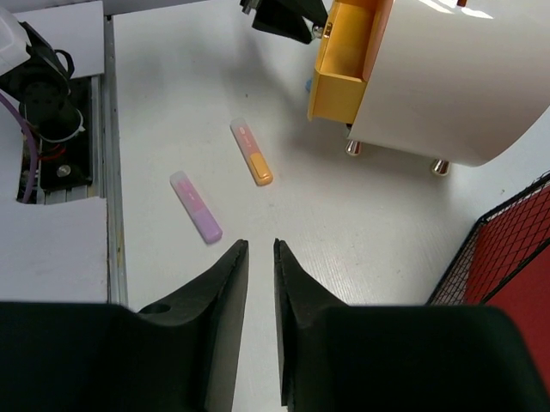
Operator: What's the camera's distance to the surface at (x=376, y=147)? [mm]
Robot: 504 mm
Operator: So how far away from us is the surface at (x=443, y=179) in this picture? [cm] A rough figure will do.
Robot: 48 cm
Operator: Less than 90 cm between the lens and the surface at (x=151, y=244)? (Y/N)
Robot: Y
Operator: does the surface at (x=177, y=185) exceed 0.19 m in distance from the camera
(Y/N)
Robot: Y
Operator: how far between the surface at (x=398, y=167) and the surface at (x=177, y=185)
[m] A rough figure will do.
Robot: 0.32 m
